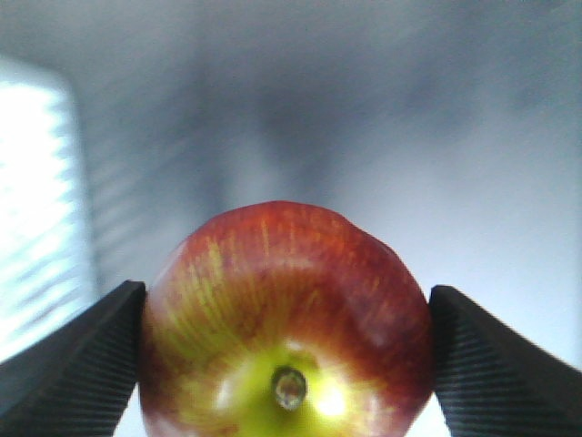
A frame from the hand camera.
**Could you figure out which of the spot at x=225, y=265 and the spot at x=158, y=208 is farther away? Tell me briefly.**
The spot at x=158, y=208.

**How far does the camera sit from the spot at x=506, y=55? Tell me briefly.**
Close to 0.248 meters.

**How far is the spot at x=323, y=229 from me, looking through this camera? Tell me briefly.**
Roughly 0.106 meters.

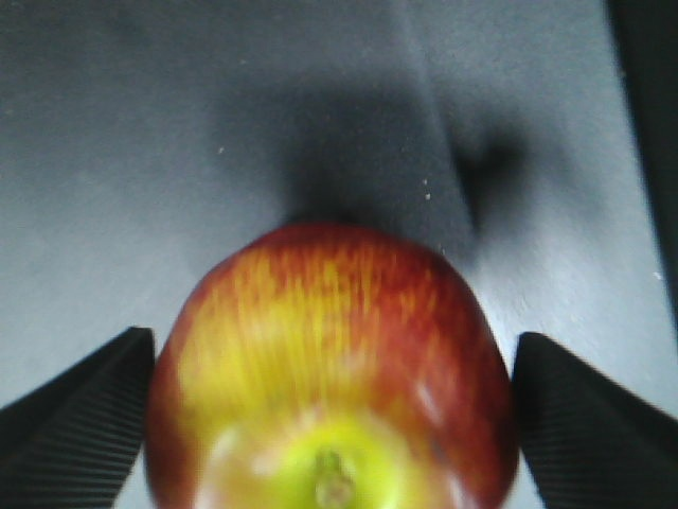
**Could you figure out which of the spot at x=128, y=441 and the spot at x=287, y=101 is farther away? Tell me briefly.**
The spot at x=287, y=101.

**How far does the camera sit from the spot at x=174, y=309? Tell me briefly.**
Close to 0.174 meters.

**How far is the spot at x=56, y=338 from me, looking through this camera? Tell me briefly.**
Roughly 0.182 meters.

